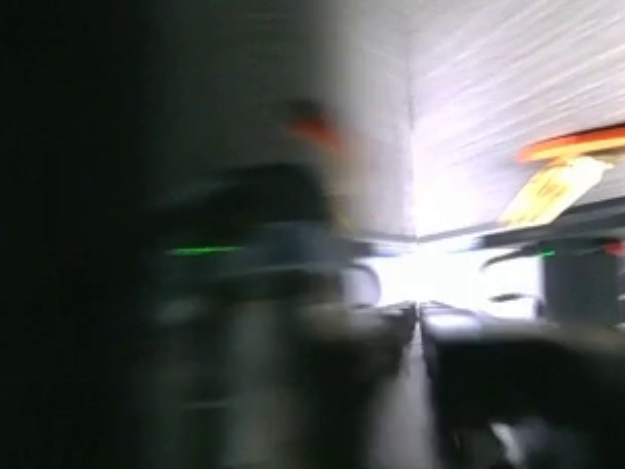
From the camera's point of view, is point [387, 73] more than 9 centimetres away?
Yes
For this image, determine the depth of point [484, 210]. [cm]
44.6 centimetres
I'd like to know which is nearer the camera: point [523, 11] or point [586, 136].
Point [523, 11]
Point [523, 11] and point [387, 73]: distance in cm?
3.7 centimetres
